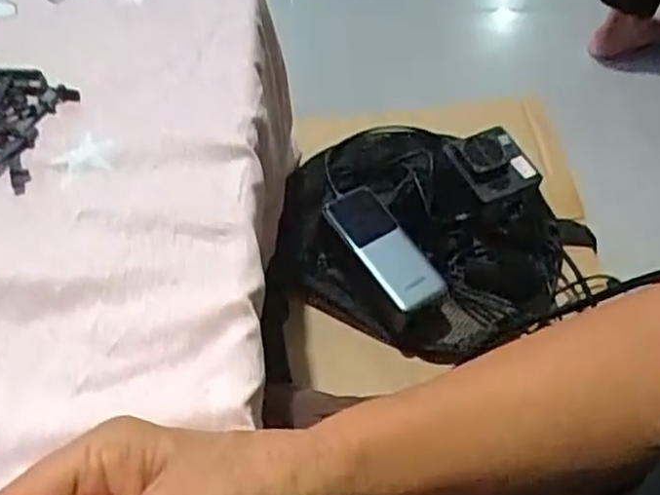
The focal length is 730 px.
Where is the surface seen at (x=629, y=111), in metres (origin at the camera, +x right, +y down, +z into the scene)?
(0.505, -0.230, 1.199)

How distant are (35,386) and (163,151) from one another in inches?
5.91

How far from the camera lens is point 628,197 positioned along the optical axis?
1290mm

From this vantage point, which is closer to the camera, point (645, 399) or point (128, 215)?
point (645, 399)

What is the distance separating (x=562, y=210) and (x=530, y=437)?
1.026 m

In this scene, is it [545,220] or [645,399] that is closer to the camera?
[645,399]

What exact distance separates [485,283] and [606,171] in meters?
0.701

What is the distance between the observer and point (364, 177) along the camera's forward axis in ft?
2.261

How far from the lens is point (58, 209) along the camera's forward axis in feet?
1.339

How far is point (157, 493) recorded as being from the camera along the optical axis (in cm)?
26.7

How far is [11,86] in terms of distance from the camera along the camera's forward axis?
0.452 meters

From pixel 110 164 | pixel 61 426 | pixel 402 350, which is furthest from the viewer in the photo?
pixel 402 350

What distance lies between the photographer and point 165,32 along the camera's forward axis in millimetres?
485

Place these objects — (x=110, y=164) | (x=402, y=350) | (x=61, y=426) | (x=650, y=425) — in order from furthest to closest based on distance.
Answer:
(x=402, y=350) > (x=110, y=164) > (x=61, y=426) > (x=650, y=425)

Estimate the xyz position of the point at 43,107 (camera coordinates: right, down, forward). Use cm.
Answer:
(-16.9, -8.3, 44.6)

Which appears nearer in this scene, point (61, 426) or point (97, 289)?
point (61, 426)

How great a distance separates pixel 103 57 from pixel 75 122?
0.052m

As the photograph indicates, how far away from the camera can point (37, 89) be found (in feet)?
1.487

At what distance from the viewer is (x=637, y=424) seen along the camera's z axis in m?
0.316

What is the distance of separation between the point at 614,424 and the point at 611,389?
15 mm

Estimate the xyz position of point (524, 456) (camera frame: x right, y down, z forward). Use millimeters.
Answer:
(85, 91, 312)

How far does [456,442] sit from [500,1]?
123.0 cm

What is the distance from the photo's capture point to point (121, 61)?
46.8 cm
